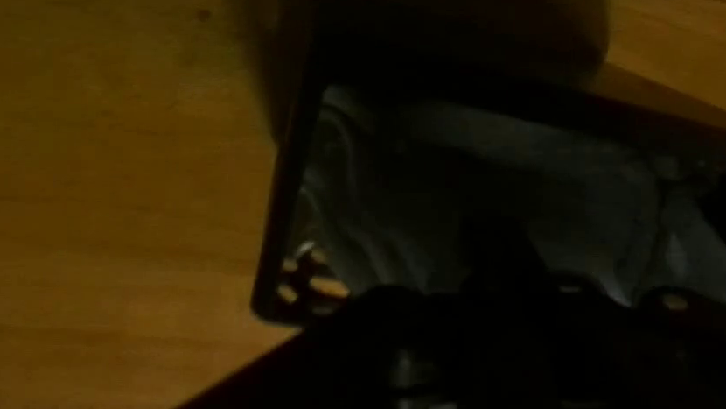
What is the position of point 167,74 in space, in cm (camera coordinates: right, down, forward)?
(-8.2, -5.4, 26.9)

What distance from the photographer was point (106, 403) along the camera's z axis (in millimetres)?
335

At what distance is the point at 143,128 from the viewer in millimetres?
277

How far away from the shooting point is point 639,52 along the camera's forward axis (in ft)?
0.912

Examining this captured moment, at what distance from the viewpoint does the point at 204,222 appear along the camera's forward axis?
0.298m

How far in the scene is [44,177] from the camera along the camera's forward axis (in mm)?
283

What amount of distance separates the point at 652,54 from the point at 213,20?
191 mm

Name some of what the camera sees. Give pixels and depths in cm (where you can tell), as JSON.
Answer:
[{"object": "black perforated box", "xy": [275, 228]}, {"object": "wooden tabletop", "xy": [33, 159], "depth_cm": 28.0}]

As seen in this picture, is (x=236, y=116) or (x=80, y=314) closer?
(x=236, y=116)

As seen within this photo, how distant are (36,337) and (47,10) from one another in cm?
15.6

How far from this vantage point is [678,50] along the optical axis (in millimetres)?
279

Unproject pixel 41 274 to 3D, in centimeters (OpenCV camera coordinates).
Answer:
(-14.9, 3.2, 30.3)

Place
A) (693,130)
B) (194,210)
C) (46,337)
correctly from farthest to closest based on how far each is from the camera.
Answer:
(46,337), (194,210), (693,130)

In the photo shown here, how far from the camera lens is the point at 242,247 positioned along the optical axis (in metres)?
0.304

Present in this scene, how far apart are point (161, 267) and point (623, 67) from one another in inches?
9.06

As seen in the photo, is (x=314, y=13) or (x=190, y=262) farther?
(x=190, y=262)

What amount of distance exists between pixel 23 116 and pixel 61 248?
0.063 metres

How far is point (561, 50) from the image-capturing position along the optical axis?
27.5 centimetres
